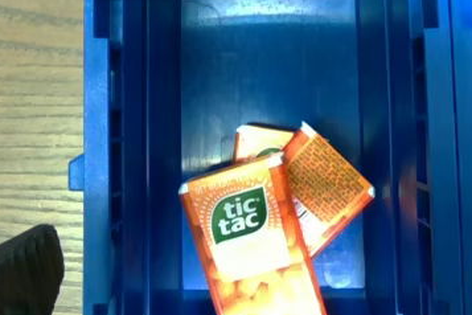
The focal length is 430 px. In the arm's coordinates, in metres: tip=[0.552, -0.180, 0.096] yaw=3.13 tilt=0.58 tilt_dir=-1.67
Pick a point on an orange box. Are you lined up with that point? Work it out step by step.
Orange box: at (237, 201)
Going straight down, the gripper lands at: (260, 219)
Error right in the image ≈ -0.008 m
Error up in the image ≈ 0.006 m
Image right, in the arm's axes = (cos(yaw), sin(yaw)) = (cos(3.13), sin(3.13)) = (-1.000, 0.012)
Image up, in the arm's axes = (-sin(yaw), cos(yaw)) = (-0.012, -1.000)
Move = error right × image right + error up × image up = -0.008 × (-1.000, 0.012) + 0.006 × (-0.012, -1.000) = (0.008, -0.006) m
Goal = tip + move = (0.552, -0.180) + (0.008, -0.006) = (0.560, -0.186) m
Length of the move = √(0.008² + (-0.006)²) = 0.010 m
Lined up (within 0.02 m)? 0.010 < 0.02, so yes
